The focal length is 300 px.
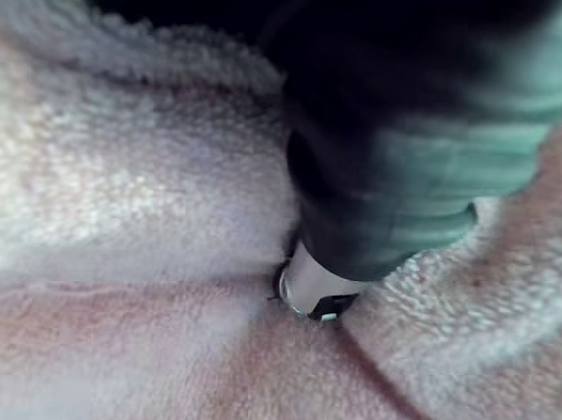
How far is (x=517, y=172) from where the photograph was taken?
76mm

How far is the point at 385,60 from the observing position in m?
0.07

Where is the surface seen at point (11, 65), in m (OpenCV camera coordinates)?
(-0.085, -0.046, 0.096)

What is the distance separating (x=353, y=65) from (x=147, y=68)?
55 mm

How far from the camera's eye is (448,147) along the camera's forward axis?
7.8cm

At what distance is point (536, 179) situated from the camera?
9.0cm

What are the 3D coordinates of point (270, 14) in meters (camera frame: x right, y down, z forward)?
(-0.003, -0.049, 0.076)

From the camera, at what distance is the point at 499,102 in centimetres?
6.4

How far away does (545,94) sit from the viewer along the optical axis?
6.2 cm

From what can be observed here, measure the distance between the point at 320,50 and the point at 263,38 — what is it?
17 millimetres

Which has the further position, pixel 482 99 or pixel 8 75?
pixel 8 75

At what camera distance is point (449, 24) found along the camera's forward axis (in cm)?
6.0

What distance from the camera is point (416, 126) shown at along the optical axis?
2.96 inches

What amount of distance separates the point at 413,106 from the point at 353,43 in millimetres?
21

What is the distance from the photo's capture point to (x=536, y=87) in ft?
0.20

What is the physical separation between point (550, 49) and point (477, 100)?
0.047 feet

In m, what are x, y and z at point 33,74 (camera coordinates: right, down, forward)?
(-0.079, -0.043, 0.097)

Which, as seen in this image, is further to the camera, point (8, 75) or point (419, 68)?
point (8, 75)

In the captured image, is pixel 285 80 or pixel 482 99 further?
pixel 285 80
